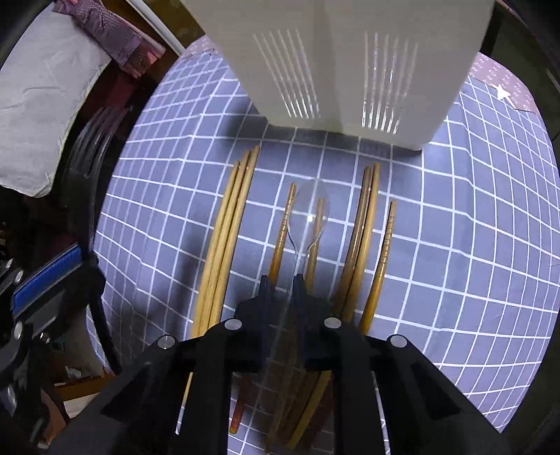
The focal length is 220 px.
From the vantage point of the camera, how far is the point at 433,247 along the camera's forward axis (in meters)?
0.119

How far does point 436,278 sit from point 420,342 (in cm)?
4.6

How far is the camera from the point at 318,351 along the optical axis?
0.226ft

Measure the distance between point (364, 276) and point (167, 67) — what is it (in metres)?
1.351

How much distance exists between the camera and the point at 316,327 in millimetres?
79

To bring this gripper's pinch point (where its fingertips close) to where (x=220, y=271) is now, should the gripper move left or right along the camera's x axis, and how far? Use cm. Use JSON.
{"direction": "left", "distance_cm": 4.5}

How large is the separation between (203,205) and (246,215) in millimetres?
44

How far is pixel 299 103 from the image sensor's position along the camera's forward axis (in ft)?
0.419

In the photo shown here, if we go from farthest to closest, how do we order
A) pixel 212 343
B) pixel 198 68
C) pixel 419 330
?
pixel 198 68, pixel 419 330, pixel 212 343

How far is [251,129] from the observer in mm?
176

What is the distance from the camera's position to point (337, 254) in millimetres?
139

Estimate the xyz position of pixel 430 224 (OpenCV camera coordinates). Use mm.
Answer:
(105, -4, 122)

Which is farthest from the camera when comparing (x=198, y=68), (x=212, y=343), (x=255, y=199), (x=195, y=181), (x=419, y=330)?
(x=198, y=68)

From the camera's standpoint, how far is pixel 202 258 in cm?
16.8

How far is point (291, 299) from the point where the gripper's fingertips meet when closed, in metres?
0.019

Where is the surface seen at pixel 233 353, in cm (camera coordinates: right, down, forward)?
(-1.6, 4.4, 6.7)

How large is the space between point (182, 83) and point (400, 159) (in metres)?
0.290

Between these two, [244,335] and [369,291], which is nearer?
[244,335]

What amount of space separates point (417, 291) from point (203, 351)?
0.131m

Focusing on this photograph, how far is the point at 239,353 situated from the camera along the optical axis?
2.65 inches

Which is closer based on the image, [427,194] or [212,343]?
[212,343]

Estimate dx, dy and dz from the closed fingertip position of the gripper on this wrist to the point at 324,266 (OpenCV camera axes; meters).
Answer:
(0.030, -0.013, 0.011)

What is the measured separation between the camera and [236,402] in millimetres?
138

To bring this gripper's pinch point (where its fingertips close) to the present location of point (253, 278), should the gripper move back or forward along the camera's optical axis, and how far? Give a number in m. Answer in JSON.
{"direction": "forward", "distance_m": 0.024}

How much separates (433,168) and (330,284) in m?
0.116

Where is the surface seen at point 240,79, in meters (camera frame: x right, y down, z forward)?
(-0.025, -0.100, 0.115)

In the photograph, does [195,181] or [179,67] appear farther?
[179,67]
